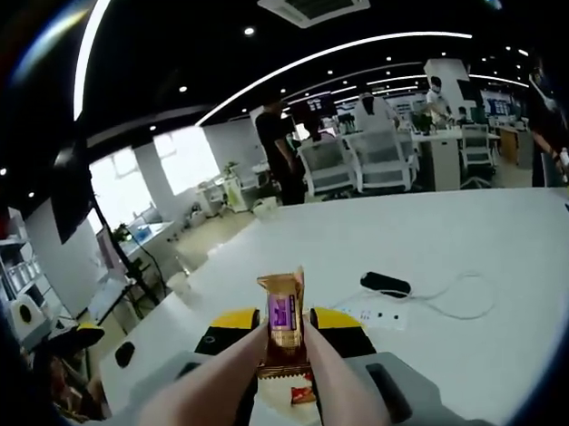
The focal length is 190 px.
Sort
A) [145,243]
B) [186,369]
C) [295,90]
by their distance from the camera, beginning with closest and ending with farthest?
[186,369] → [145,243] → [295,90]

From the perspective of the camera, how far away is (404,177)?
1.33 m

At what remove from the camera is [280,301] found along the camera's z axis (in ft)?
0.38

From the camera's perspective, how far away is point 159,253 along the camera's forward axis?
1817 millimetres

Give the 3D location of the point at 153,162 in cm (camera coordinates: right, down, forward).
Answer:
(-326.3, -129.4, 388.6)

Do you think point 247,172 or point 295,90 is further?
point 295,90

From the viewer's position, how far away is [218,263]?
0.70 meters

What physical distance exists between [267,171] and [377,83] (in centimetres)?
466.1

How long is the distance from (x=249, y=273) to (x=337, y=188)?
146.8cm

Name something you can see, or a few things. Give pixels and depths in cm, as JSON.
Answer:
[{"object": "gold-wrapped snack", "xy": [282, 324], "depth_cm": 9.6}]

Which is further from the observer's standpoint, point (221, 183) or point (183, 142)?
point (183, 142)

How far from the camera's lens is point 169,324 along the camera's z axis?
1.417 feet

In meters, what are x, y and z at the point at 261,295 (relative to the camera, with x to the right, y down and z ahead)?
(-0.059, 0.213, 0.464)

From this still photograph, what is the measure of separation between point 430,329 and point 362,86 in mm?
2220

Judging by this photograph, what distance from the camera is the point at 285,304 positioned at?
0.11 meters

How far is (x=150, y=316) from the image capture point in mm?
480

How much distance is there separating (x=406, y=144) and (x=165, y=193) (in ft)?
16.30

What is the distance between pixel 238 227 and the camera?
10.714 ft
